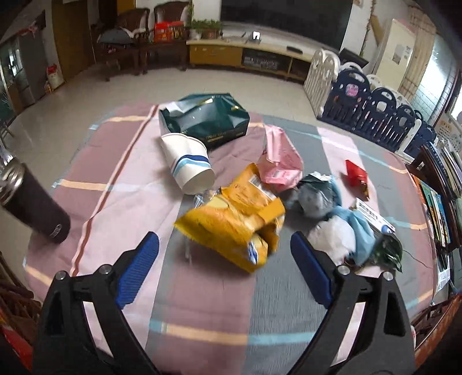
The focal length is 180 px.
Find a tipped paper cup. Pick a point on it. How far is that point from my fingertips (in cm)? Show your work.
Where the fingertips would meet: pixel (223, 231), depth: about 13.1 cm
Tipped paper cup: pixel (188, 164), depth: about 23.5 cm
Ahead = object depth - fingertip depth = 23.5 - 13.1 = 10.4 cm
Right of the fingertips: about -4.7 cm
Down from the fingertips: about -6.2 cm
Total distance = sqrt(ahead^2 + right^2 + down^2) = sqrt(10.4^2 + (-4.7)^2 + (-6.2)^2) = 13.0 cm
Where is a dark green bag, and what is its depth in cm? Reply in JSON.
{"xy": [205, 121], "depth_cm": 28.9}
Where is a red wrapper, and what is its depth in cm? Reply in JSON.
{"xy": [355, 173], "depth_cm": 28.9}
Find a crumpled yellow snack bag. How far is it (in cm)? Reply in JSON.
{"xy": [237, 222], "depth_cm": 16.3}
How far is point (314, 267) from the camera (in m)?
0.075
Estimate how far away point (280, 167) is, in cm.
21.8
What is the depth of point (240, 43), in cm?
153.2
